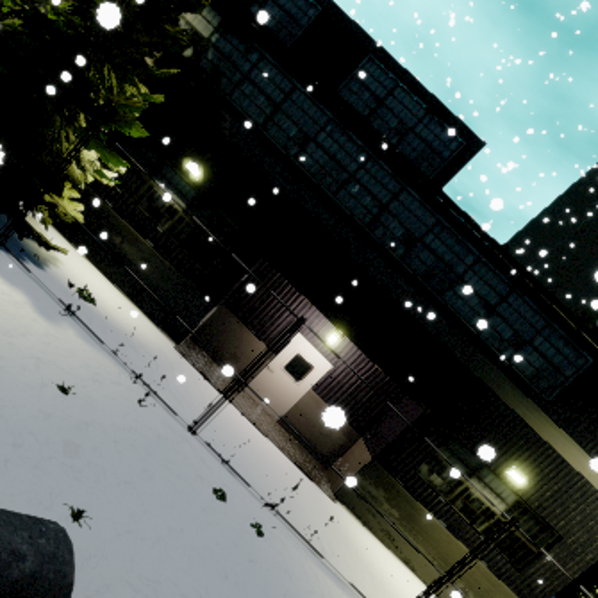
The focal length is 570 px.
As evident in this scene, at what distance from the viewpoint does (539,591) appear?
16457 millimetres

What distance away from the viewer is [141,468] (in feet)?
25.9

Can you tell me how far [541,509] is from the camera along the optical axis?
16.4 m

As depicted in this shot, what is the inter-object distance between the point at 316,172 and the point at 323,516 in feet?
29.0

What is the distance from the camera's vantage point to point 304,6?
18.6 meters

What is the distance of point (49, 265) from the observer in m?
12.2

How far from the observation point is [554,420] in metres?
16.2

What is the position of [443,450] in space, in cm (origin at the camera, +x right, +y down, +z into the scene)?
(377, 421, 1632)

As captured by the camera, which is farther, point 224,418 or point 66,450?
point 224,418

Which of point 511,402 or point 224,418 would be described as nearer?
point 224,418

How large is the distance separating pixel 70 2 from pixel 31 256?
17.6 feet

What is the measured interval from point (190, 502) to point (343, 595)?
4014mm

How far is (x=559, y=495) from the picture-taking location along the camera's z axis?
53.7 feet

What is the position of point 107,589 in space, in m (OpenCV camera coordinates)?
(-1.87, 2.86, 5.17)

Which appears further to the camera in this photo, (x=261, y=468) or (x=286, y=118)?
(x=286, y=118)

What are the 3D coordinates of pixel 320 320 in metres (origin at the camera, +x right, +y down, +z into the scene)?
(0.51, 0.72, 17.89)

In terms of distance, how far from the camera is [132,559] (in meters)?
5.92

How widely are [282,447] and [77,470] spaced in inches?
389

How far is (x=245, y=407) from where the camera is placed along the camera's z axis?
52.7ft

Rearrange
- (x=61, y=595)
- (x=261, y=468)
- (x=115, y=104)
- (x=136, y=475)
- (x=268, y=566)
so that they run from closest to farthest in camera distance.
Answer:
(x=61, y=595)
(x=136, y=475)
(x=268, y=566)
(x=115, y=104)
(x=261, y=468)

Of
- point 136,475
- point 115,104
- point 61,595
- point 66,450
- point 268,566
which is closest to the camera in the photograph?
point 61,595

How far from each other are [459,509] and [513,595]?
2.71m

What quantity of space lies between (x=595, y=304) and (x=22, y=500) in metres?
6.15
